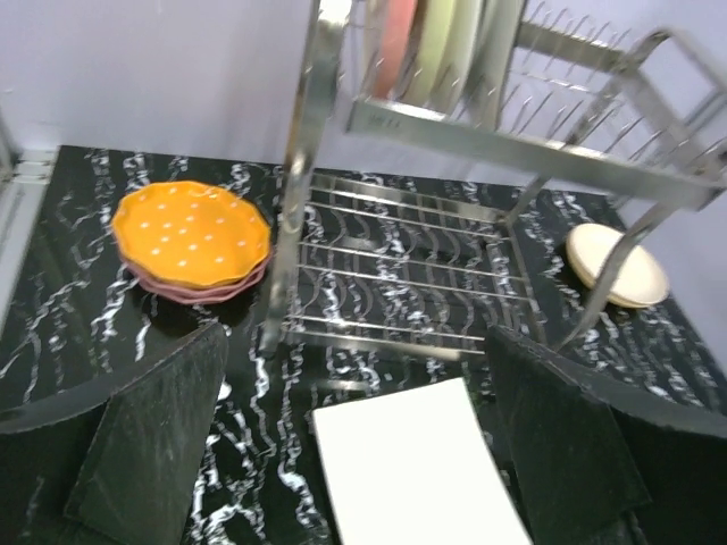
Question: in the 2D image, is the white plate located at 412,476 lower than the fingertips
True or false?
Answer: true

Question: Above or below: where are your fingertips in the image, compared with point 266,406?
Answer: above

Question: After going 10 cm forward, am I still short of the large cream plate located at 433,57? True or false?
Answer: true

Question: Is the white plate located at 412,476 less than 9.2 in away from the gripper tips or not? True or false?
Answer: false

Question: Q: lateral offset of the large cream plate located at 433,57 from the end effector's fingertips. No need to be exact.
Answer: right: 5 cm

